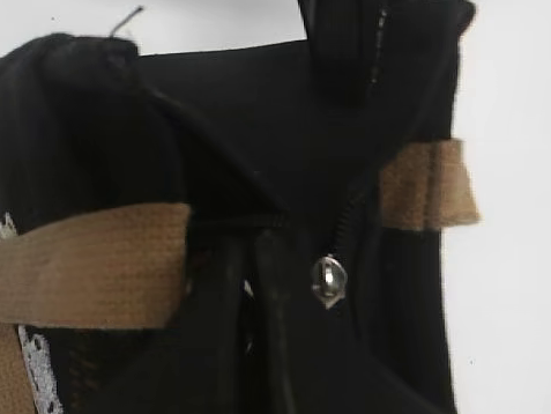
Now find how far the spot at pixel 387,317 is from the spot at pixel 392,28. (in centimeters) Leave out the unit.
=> 8.6
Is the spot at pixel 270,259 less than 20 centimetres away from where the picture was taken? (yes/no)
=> yes
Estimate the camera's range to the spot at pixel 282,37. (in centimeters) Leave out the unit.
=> 33.4
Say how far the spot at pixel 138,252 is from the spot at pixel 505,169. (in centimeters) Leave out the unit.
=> 38.2
